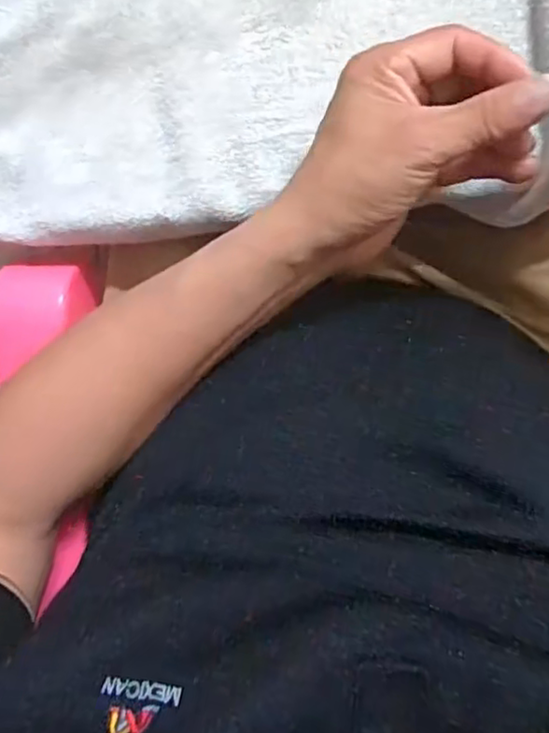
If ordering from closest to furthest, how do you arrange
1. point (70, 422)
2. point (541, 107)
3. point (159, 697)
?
point (159, 697), point (541, 107), point (70, 422)

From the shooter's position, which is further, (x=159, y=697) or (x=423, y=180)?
(x=423, y=180)

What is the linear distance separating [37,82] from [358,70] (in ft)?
0.599

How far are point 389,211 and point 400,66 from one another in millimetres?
67

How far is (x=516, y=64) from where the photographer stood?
27.8 cm

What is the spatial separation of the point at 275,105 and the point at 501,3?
13.4 cm

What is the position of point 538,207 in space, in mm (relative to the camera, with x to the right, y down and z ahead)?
(149, -91, 369)

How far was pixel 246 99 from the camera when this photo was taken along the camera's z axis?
351mm

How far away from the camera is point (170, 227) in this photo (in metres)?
0.371

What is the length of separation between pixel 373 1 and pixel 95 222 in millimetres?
201

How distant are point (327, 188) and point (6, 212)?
0.198 metres

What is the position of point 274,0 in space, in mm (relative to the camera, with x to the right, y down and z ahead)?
(1, -204, 337)

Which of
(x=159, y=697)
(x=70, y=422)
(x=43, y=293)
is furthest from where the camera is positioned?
(x=43, y=293)

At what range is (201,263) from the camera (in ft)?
1.030

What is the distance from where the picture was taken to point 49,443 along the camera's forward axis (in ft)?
1.086

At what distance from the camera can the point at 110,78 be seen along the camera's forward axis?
341 mm

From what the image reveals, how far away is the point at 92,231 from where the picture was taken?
36.8 centimetres

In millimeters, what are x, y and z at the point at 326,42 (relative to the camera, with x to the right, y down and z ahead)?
(29, -183, 346)

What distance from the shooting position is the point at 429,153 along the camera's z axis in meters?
0.273

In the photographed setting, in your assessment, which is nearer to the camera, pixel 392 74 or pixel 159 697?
pixel 159 697

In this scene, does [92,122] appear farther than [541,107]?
Yes

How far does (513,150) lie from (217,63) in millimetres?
166

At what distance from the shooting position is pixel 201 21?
338mm
